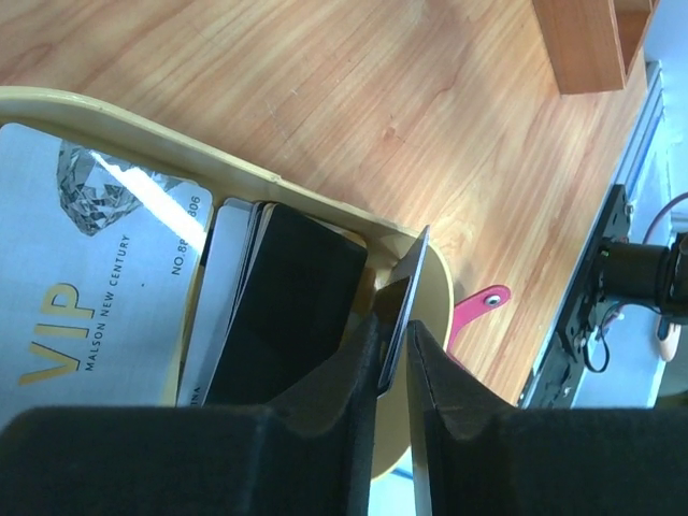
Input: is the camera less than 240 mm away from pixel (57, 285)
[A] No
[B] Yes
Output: [B]
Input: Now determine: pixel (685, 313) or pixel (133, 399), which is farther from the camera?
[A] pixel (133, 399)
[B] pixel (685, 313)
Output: [B]
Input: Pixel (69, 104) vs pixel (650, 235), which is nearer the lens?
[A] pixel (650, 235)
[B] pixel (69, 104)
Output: [B]
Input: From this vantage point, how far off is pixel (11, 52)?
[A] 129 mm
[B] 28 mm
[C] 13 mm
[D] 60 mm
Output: [A]
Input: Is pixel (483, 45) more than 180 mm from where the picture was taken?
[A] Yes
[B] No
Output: [A]
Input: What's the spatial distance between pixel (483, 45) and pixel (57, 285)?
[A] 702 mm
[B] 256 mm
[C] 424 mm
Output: [B]
